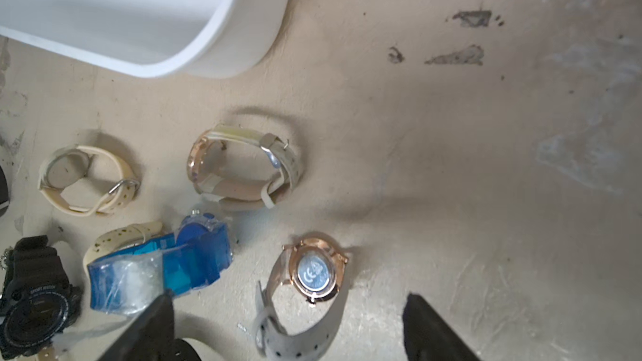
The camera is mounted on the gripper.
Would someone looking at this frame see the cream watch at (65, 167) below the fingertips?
no
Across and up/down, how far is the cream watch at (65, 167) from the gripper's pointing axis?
left by 17.6 cm, down by 4.3 cm
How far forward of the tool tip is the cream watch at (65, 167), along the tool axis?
14.8 cm
